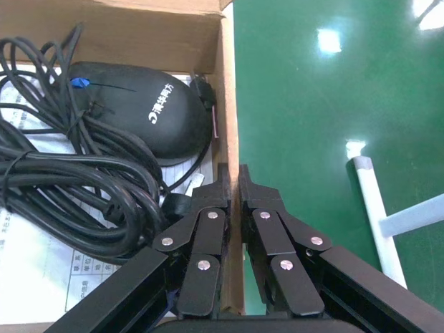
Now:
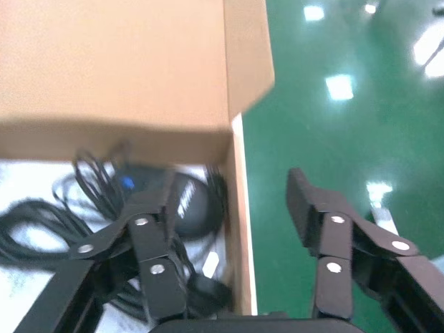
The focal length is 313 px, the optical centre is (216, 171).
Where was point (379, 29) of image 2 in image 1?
out of view
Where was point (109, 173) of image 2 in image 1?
[57, 71]
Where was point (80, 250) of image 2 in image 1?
on the gripper
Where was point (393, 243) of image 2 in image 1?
on the gripper
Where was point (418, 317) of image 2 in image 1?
on the gripper
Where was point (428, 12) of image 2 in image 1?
out of view
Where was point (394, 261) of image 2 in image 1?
on the gripper
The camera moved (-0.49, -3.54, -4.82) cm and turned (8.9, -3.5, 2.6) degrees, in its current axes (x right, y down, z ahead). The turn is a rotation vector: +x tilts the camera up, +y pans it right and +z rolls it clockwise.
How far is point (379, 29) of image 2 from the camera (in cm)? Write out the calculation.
Match in image 1: out of view, so can't triangulate
Estimated depth ≈ 153.5 cm
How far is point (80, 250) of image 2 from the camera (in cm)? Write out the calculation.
Match in image 1: it moves with the camera, so can't triangulate
Estimated depth ≈ 9.9 cm
